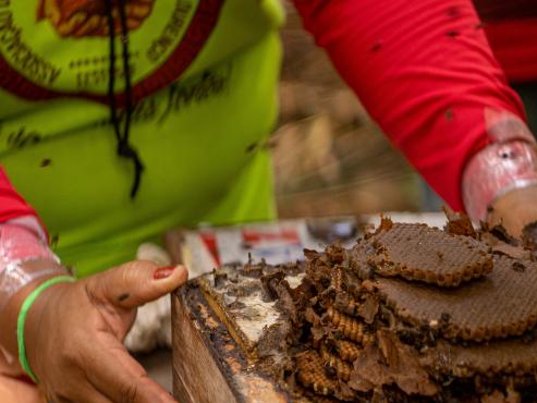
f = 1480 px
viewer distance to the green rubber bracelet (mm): 975
